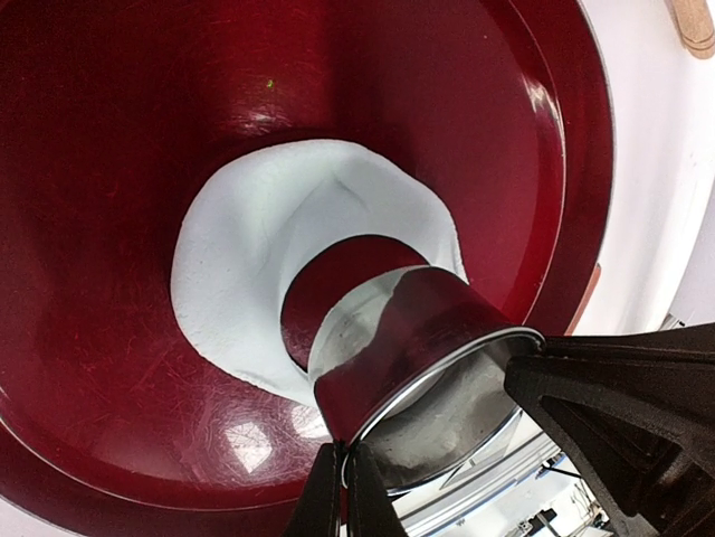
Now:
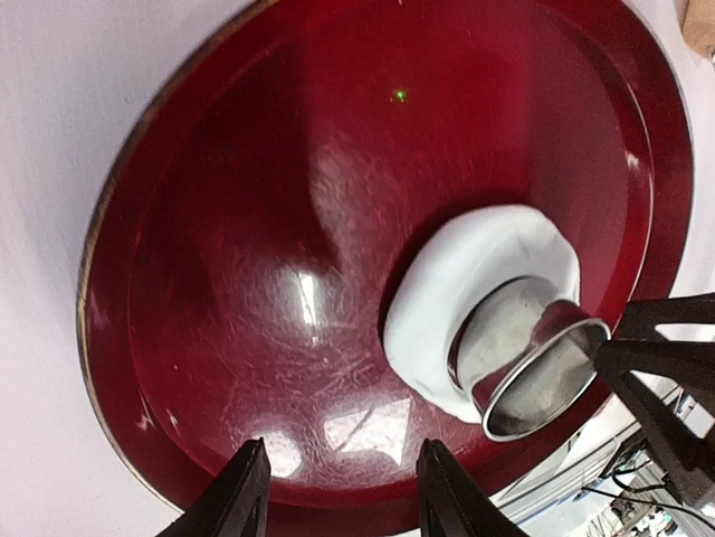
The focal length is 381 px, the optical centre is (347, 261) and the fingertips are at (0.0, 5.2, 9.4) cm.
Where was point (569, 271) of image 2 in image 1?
[436, 225]
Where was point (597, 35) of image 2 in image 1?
out of view
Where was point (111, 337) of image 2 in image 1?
out of view
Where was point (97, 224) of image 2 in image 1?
out of view
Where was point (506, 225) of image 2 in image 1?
[311, 164]
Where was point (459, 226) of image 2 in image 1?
[235, 169]
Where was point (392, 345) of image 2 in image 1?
[188, 329]
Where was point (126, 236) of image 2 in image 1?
out of view
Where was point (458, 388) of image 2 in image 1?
[309, 379]
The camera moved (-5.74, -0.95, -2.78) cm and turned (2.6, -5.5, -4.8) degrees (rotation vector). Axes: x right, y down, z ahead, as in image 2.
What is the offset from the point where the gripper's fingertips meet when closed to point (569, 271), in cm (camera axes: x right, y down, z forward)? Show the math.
Same point in image 1: (436, 225)
Lens distortion: too large to triangulate
Estimated depth ≈ 15.7 cm
Right of the camera ≈ 10.3 cm
Down from the camera ≈ 0.5 cm
From the fingertips = (right, down, depth) - fingertips = (10.3, 0.5, 15.7) - (0.0, 5.2, 9.4) = (10.3, -4.7, 6.3) cm
Would the fingertips close on that exact spot? no
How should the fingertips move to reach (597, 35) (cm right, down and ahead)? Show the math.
Same point in image 1: out of view, so can't triangulate
Estimated depth ≈ 10.7 cm
Right of the camera ≈ 9.6 cm
Down from the camera ≈ -8.7 cm
From the fingertips = (right, down, depth) - fingertips = (9.6, -8.7, 10.7) - (0.0, 5.2, 9.4) = (9.6, -13.9, 1.3) cm
Would the fingertips close on that exact spot? no
